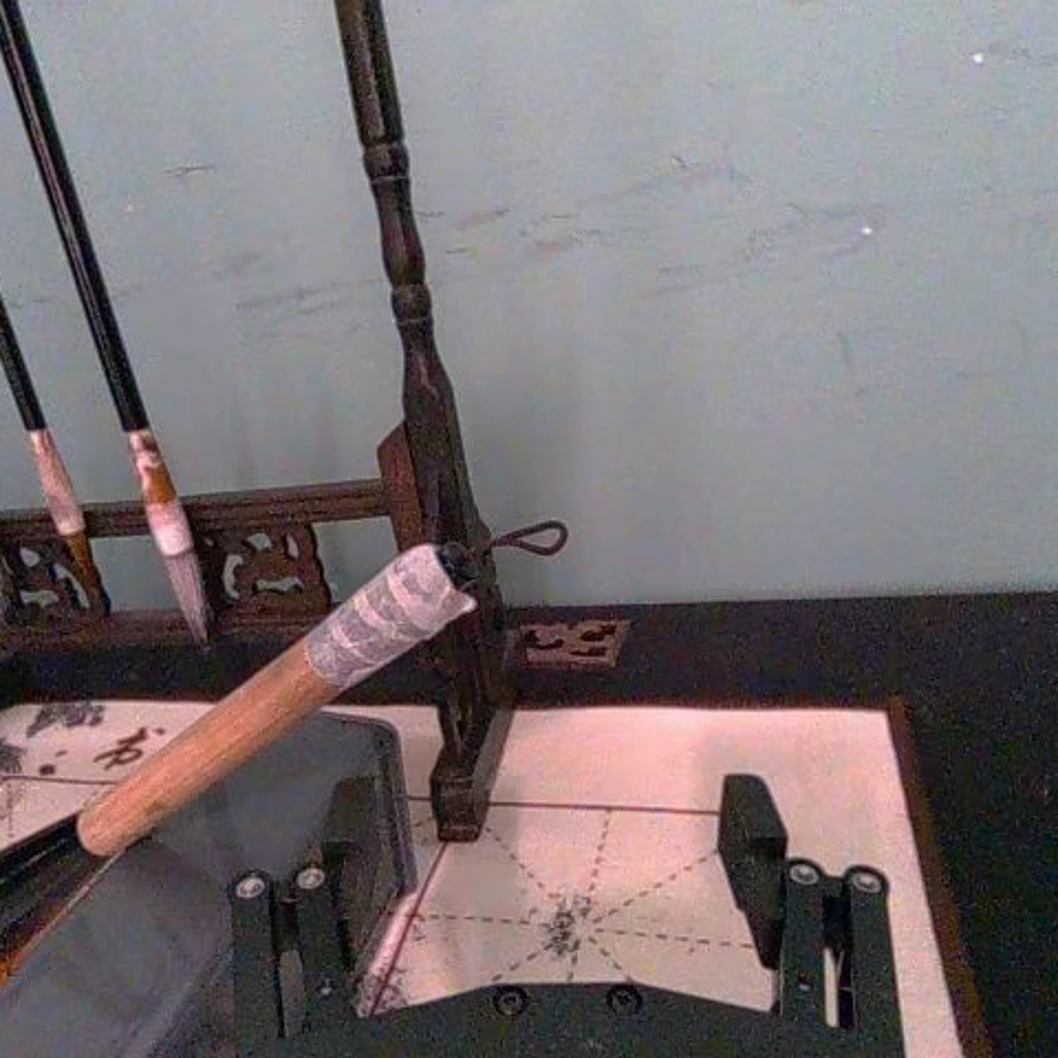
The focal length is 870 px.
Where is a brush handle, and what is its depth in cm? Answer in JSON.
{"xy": [411, 600], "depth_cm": 15.3}
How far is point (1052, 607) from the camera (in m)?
0.347
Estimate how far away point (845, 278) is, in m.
0.335
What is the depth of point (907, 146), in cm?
31.2
